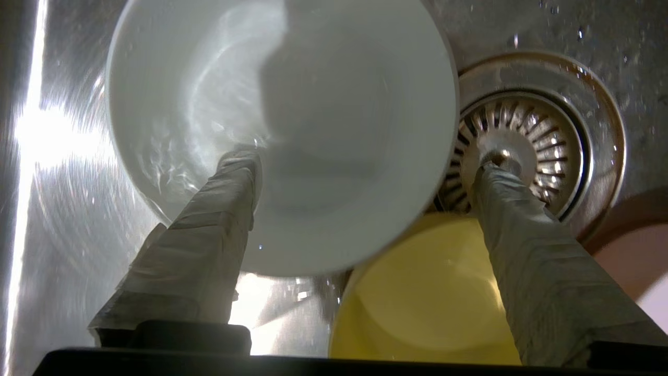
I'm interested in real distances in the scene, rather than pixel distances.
How far is it from pixel (277, 38) over to pixel (52, 223)?
Answer:
150 millimetres
How much distance separates the camera from pixel (113, 262)?
Answer:
178 millimetres
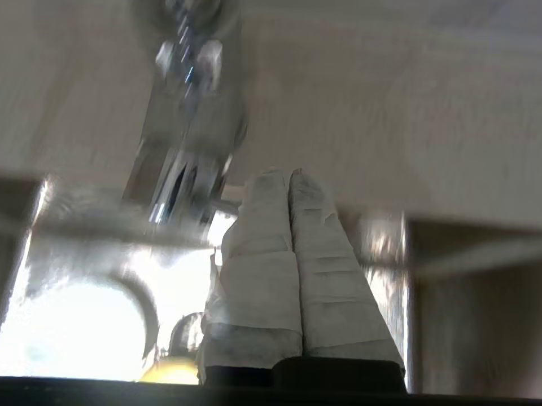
How far is it from pixel (487, 166) over to pixel (484, 131)?
Answer:
25 millimetres
How much distance separates the camera from pixel (487, 166)?
Answer:
260 millimetres
